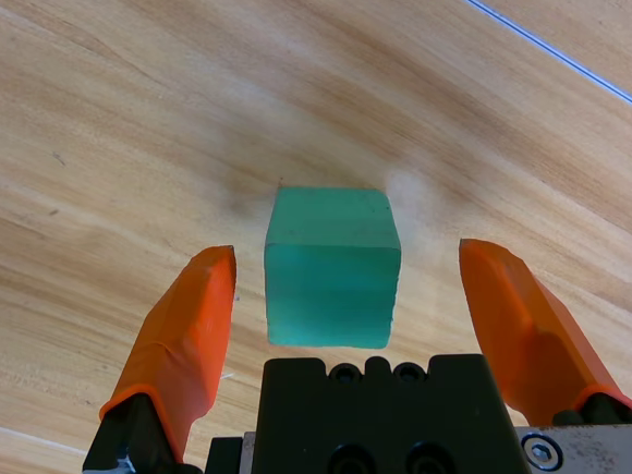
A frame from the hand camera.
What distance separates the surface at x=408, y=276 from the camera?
7.0 in
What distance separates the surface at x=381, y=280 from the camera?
5.1 in
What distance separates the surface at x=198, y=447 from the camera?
9.5 in
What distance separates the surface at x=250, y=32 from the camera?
5.2 in
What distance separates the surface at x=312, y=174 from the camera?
6.2 in
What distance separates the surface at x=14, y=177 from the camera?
6.3 in
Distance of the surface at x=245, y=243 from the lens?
6.8 in
